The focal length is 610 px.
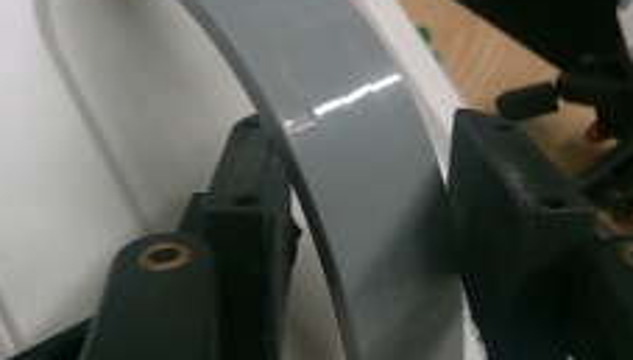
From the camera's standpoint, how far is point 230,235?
76mm

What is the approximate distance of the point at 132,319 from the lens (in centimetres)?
6.1

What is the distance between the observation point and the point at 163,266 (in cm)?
6.9

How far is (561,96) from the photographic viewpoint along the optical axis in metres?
0.40

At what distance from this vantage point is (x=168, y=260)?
72 millimetres

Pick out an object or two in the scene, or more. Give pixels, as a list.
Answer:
- arched grey handle (338, 182)
